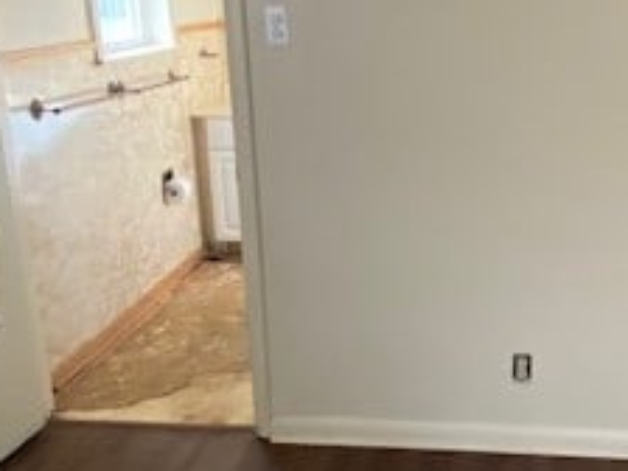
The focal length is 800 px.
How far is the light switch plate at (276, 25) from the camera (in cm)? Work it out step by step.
Opposite edges: (273, 4), (278, 47)
Actual span ≈ 12.3 cm
Apparent span = √((278 - 273)² + (47 - 4)²) = 43 px
Distance = focal length · actual span / apparent span = 800 · 12.3 / 43 = 228.8 cm
